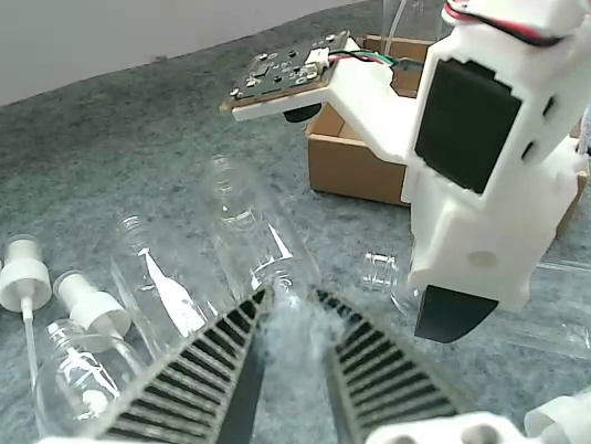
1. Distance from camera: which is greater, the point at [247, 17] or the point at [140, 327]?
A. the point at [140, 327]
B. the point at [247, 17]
B
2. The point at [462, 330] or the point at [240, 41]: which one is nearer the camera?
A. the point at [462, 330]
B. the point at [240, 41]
A
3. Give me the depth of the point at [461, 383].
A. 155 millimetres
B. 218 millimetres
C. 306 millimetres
B
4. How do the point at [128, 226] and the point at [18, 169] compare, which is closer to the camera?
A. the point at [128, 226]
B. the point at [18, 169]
A
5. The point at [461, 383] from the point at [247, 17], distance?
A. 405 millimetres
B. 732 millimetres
A
